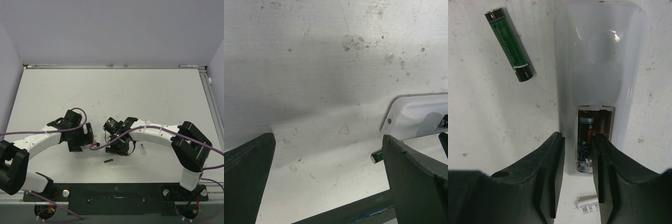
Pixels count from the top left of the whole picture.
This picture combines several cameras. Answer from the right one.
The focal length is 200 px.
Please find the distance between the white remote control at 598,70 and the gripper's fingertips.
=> Close to 5.6cm.
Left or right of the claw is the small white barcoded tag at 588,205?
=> The answer is right.
